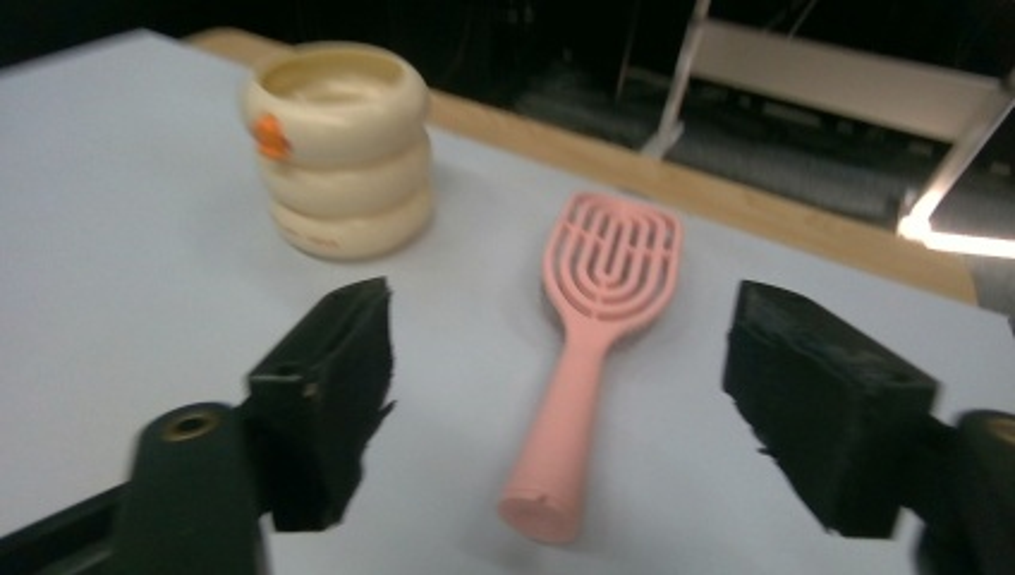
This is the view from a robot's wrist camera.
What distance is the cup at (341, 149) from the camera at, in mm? That's 266 mm.
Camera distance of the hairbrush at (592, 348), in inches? 10.0 in from the camera.
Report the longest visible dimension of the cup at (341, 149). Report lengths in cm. Looks like 13.0 cm.
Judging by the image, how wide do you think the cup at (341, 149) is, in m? 0.093 m or so.
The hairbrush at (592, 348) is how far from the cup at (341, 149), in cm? 16.2 cm
